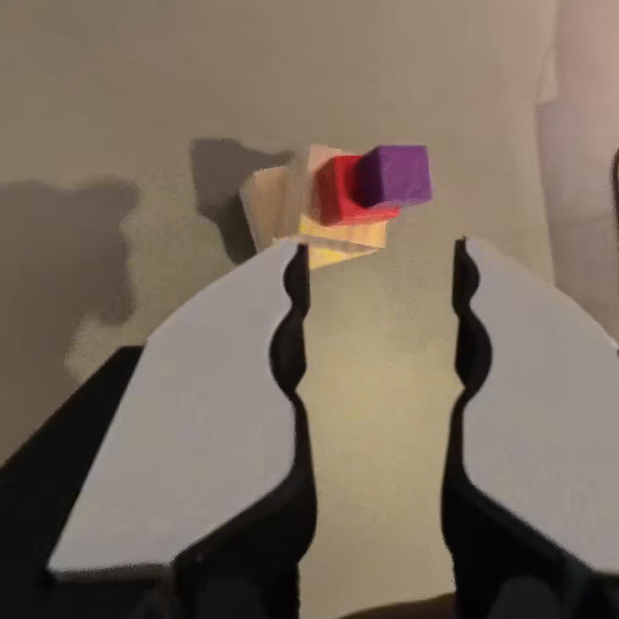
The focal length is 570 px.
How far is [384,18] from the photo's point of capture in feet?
1.11

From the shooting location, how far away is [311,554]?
0.33m

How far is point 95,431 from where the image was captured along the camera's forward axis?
8.3 cm

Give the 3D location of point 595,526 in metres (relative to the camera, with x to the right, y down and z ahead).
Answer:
(0.034, 0.025, 0.063)

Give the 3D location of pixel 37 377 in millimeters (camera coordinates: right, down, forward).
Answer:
(-128, 32, 299)

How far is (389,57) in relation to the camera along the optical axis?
1.119ft

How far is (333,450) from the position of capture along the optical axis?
33.7 cm

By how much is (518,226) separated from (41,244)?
0.28 metres

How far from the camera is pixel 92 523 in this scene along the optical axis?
2.80 inches

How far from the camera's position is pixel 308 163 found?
24.0cm

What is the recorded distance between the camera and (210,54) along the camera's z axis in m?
0.32

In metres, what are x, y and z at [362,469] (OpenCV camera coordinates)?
(0.035, 0.094, 0.342)

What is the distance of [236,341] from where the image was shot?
0.314ft

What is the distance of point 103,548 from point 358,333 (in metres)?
0.28
